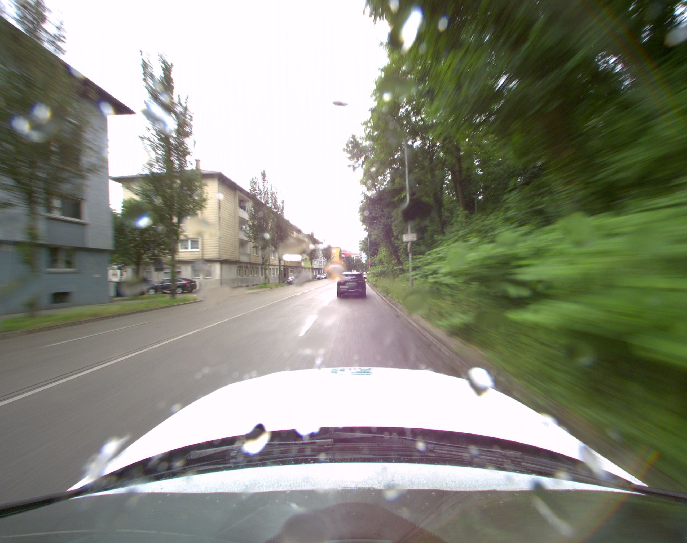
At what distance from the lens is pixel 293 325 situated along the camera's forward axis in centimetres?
769

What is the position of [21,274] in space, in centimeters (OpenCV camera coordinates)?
(-1516, 23, 1192)

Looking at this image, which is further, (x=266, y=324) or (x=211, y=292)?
(x=211, y=292)

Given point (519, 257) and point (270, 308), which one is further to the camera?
point (270, 308)

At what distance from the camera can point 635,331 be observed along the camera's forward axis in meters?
1.75

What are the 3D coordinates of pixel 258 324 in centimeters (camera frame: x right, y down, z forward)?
(-280, 168, 804)

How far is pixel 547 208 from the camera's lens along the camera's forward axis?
8481 millimetres

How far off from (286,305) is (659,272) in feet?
40.4

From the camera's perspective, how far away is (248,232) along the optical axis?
36.8 metres

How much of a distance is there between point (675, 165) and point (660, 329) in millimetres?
4322

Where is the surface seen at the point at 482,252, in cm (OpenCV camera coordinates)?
(220, -28, 422)

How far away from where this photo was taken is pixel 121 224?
57.2 ft

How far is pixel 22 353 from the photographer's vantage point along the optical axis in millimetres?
5700

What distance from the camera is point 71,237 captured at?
13.9 m

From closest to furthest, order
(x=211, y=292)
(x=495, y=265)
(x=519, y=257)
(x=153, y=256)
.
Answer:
(x=519, y=257), (x=495, y=265), (x=153, y=256), (x=211, y=292)

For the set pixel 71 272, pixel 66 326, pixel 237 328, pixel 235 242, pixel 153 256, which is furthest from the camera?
pixel 235 242

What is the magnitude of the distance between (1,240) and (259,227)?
21947 millimetres

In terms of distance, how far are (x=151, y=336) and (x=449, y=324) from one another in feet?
24.5

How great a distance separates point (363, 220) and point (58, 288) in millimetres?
21984

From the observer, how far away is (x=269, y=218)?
105ft

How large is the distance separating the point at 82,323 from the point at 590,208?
16.4 m

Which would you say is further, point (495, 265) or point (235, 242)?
point (235, 242)

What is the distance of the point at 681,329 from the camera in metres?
1.52
